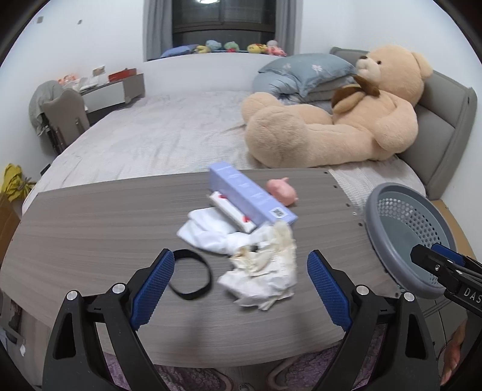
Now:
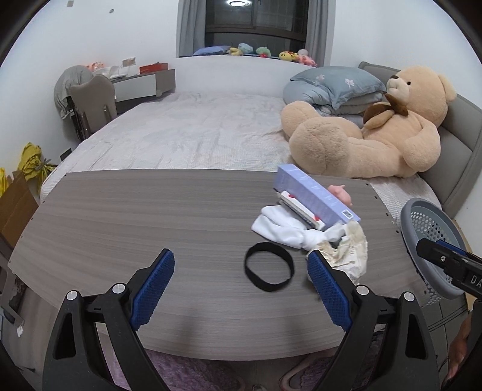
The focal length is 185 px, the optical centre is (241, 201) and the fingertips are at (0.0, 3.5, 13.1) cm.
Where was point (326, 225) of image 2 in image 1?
[256, 226]
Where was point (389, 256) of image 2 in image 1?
[348, 255]
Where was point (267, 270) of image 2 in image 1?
[186, 278]
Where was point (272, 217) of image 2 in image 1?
[198, 221]
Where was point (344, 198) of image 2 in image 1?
[285, 193]
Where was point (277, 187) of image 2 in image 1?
[211, 187]
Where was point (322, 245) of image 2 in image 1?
[241, 251]
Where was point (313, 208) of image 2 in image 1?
[243, 208]
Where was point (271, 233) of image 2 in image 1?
[194, 239]
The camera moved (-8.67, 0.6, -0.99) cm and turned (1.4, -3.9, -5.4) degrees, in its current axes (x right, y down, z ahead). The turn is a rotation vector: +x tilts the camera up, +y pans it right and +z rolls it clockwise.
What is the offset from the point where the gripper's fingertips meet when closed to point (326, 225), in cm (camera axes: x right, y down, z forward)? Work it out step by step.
In image 1: (256, 226)
Lens distortion: too large to triangulate
Depth ~ 23.6 cm
Right of the camera ~ 11.8 cm
Down from the camera ~ 3.3 cm
Offset = (right, down, depth) - fingertips = (11.8, 3.3, 23.6) - (0.0, 3.5, 13.1) = (11.8, -0.2, 10.5) cm
Between the fingers? no
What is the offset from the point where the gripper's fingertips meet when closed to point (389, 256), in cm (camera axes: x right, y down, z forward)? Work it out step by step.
In image 1: (348, 255)
Lens distortion: too large to triangulate
Depth ~ 21.6 cm
Right of the camera ~ 23.6 cm
Down from the camera ~ 8.8 cm
Offset = (right, down, depth) - fingertips = (23.6, 8.8, 21.6) - (0.0, 3.5, 13.1) = (23.6, 5.3, 8.5) cm
Between the fingers? no
